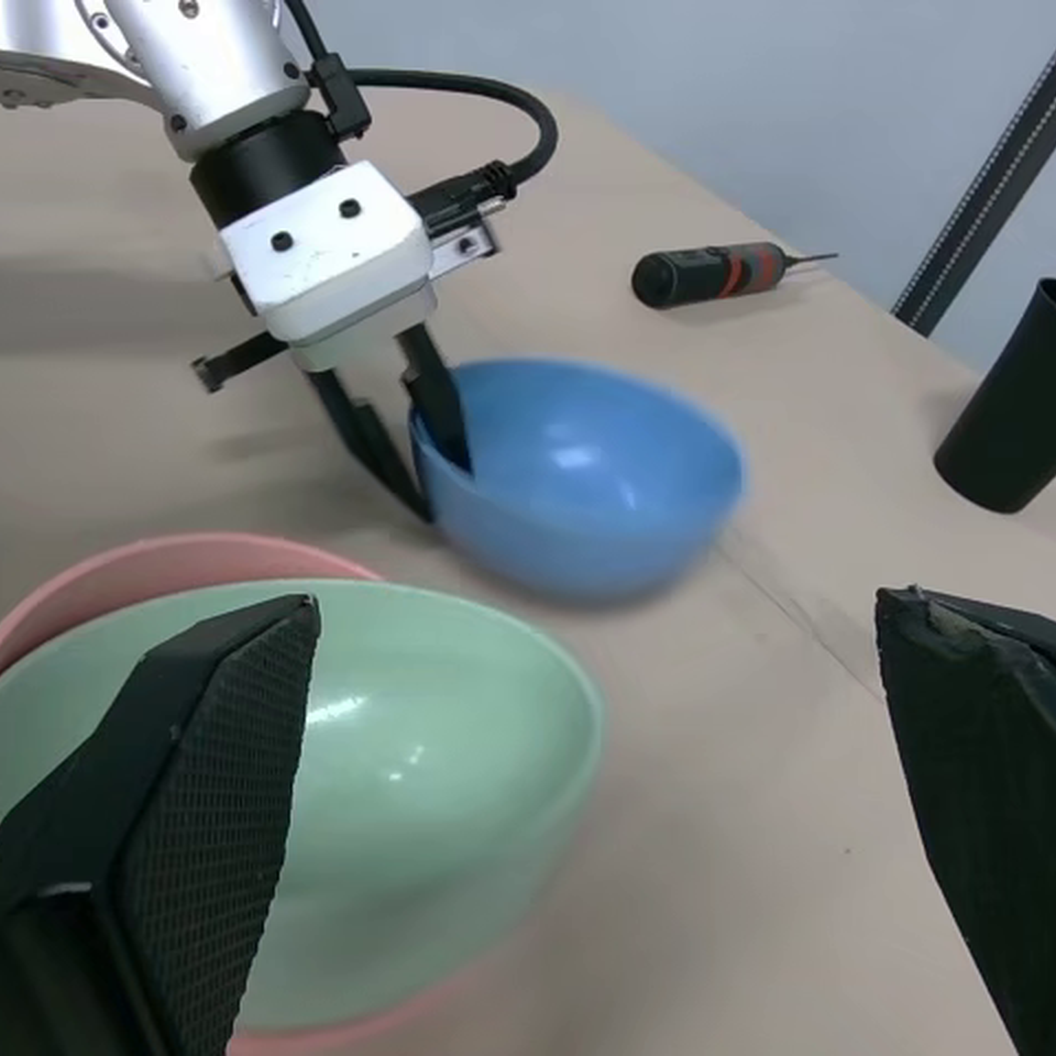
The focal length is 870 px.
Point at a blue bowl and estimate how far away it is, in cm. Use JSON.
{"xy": [606, 482], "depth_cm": 38.2}
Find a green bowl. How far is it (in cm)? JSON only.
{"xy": [454, 727], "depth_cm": 25.3}
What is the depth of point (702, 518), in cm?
32.7
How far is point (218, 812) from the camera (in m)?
0.072
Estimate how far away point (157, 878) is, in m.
0.061
